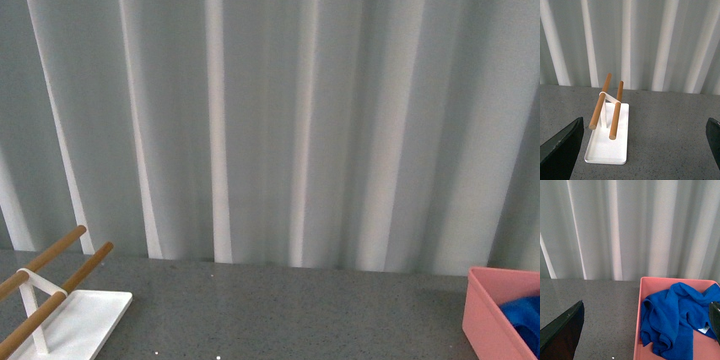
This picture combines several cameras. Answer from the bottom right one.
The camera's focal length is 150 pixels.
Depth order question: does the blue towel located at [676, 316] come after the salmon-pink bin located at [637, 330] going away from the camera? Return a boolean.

true

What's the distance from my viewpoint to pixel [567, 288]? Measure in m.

0.640

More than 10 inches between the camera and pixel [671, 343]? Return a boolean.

true

